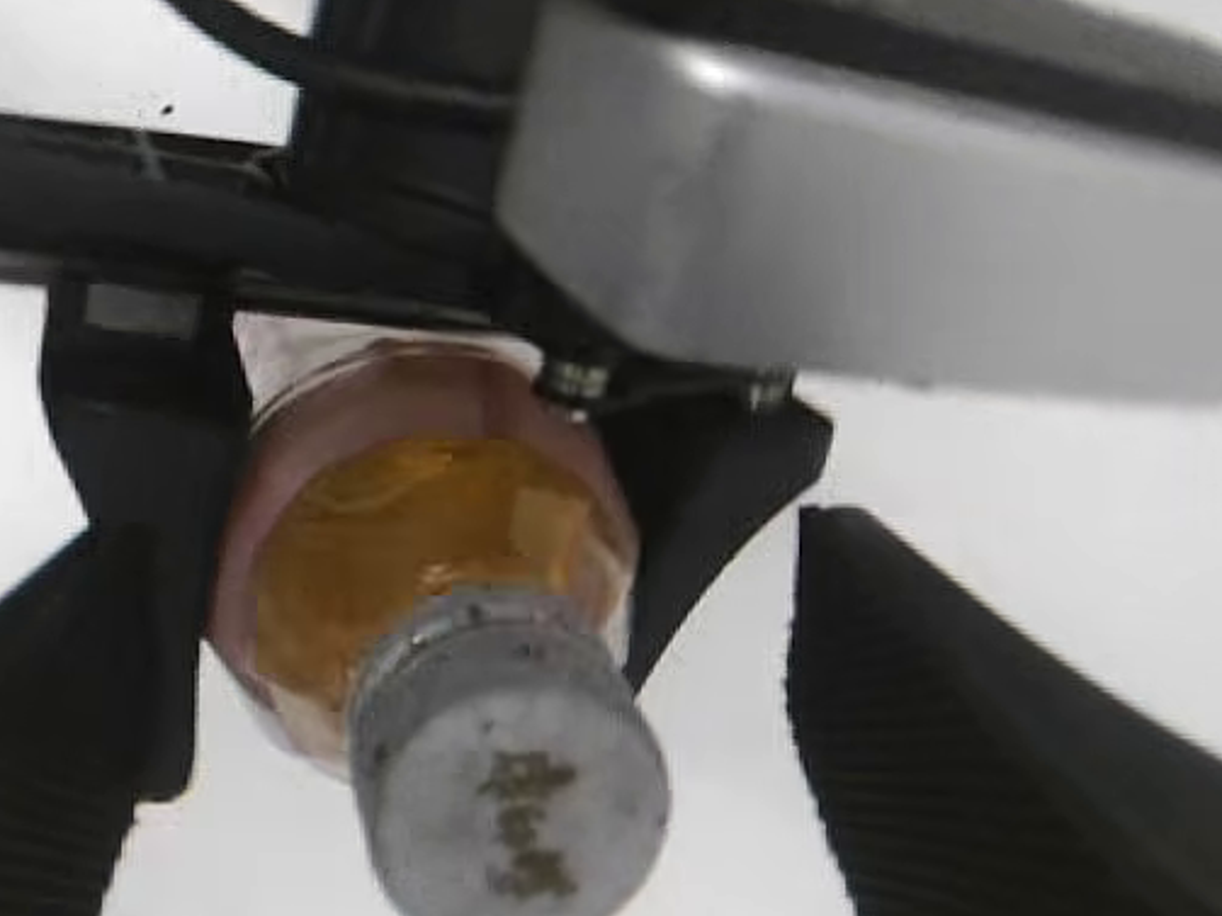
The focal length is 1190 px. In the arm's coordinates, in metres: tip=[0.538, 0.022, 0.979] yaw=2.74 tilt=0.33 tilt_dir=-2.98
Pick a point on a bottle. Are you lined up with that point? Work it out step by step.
Bottle: pixel (419, 523)
Where the gripper would land: (485, 607)
Offset right in the image ≈ -0.001 m
Offset up in the image ≈ -0.001 m
Image right, in the arm's axes = (cos(yaw), sin(yaw)) = (cos(2.74), sin(2.74)) = (-0.920, 0.391)
Image up, in the arm's axes = (-sin(yaw), cos(yaw)) = (-0.391, -0.920)
Move = offset right × image right + offset up × image up = -0.001 × (-0.920, 0.391) + (-0.001) × (-0.391, -0.920) = (0.001, 0.001) m
New position = tip + move = (0.538, 0.022) + (0.001, 0.001) = (0.539, 0.023) m
Distance to move = √(0.001² + 0.001²) = 0.001 m
Lined up (within 0.02 m)? 0.001 < 0.02, so yes
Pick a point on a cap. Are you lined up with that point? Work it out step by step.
Cap: pixel (511, 790)
Where the gripper would land: (485, 607)
Offset right in the image ≈ -0.002 m
Offset up in the image ≈ -0.012 m
Image right, in the arm's axes = (cos(yaw), sin(yaw)) = (cos(2.74), sin(2.74)) = (-0.920, 0.391)
Image up, in the arm's axes = (-sin(yaw), cos(yaw)) = (-0.391, -0.920)
Move = offset right × image right + offset up × image up = -0.002 × (-0.920, 0.391) + (-0.012) × (-0.391, -0.920) = (0.007, 0.010) m
New position = tip + move = (0.538, 0.022) + (0.007, 0.010) = (0.545, 0.032) m
Distance to move = √(0.007² + 0.010²) = 0.012 m
Lined up (within 0.02 m)? 0.012 < 0.02, so yes
